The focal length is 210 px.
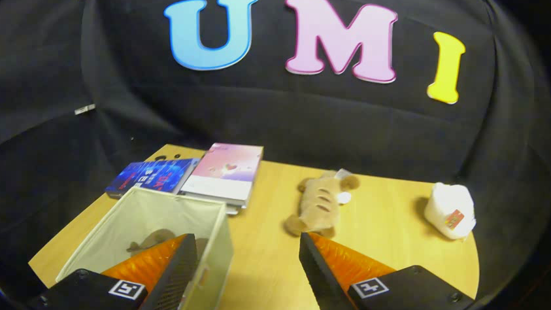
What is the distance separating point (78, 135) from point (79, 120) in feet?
0.272

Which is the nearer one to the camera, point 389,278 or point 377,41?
point 389,278

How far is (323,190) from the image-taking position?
1.681 ft

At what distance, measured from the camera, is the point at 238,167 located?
1.776ft

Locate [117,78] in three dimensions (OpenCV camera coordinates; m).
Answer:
(-0.689, -0.396, 0.702)

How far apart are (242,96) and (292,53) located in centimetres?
23.7

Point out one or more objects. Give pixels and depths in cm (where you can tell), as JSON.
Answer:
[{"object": "white packet", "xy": [450, 210]}, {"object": "tan plush slipper-like shoe", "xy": [319, 205], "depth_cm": 46.7}]

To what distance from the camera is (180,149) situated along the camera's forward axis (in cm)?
79.6

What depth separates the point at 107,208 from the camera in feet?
1.493

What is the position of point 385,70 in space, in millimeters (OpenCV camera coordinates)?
(358, -303, 570)

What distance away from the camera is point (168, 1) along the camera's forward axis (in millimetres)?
514

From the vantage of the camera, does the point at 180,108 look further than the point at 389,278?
Yes

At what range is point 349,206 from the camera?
1.785 ft

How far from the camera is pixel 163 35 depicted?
0.596m

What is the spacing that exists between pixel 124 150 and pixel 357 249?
1.064m

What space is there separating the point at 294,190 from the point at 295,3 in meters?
0.651

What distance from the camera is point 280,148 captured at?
779 millimetres

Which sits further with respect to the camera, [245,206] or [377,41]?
[377,41]
